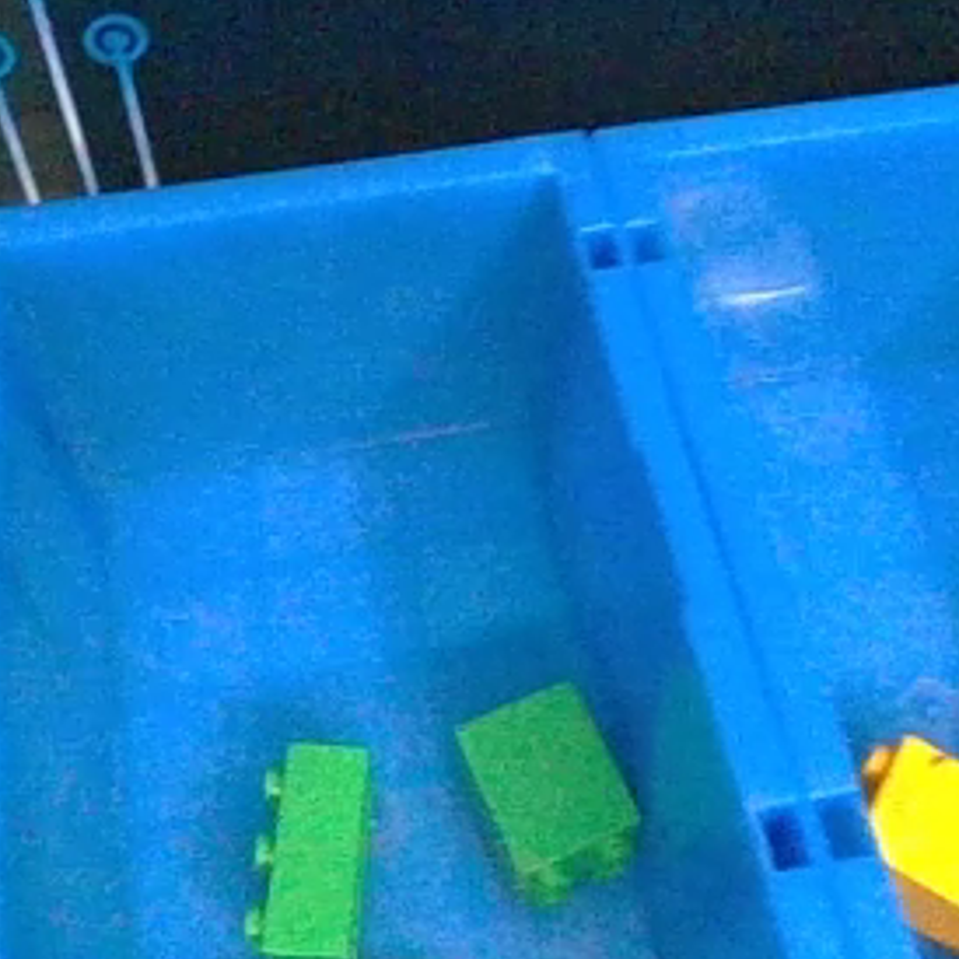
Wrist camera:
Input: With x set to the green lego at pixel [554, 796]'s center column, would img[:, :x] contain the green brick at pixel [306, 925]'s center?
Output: yes
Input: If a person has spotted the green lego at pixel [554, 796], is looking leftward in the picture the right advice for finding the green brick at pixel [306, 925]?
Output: yes
